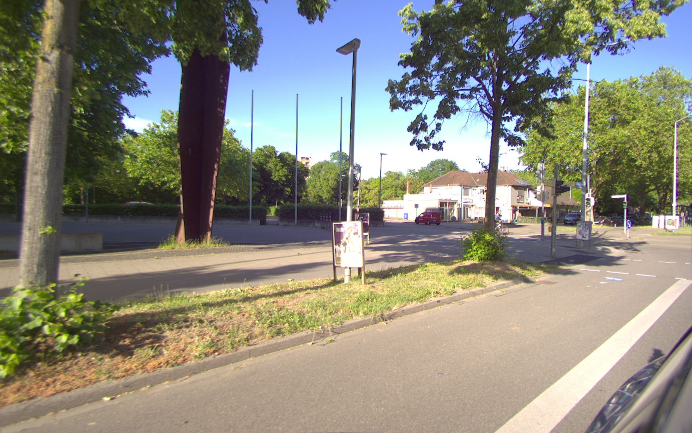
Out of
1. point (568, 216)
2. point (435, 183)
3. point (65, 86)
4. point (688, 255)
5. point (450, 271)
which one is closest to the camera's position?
point (65, 86)

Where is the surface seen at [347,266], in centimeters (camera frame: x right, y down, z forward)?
(13, 106, 724)

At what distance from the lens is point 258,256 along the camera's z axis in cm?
1025

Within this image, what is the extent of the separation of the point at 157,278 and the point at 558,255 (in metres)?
13.1

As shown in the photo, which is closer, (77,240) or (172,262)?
(172,262)

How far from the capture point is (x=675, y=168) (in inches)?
1419

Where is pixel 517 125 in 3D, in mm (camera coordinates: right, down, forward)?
(5473, -2604, 11136)

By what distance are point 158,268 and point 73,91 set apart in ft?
16.7

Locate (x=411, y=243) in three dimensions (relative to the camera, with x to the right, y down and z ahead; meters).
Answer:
(3.05, 1.31, 15.71)

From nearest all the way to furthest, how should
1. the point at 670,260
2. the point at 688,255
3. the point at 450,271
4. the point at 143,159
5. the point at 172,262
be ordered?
the point at 450,271 < the point at 172,262 < the point at 670,260 < the point at 688,255 < the point at 143,159

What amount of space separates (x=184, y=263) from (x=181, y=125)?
490 cm

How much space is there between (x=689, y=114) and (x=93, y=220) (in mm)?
55676

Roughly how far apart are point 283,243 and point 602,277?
10.2 metres

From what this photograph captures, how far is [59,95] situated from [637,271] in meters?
13.1

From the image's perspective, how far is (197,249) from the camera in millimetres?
11060

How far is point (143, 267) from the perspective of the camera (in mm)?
7951

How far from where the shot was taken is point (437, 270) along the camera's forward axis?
826cm

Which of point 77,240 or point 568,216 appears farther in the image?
point 568,216

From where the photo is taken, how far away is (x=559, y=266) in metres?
10.6

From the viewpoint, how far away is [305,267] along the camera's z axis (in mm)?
8935

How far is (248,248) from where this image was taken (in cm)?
1179

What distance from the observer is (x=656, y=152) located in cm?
3471

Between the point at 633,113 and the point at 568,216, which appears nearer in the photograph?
the point at 633,113
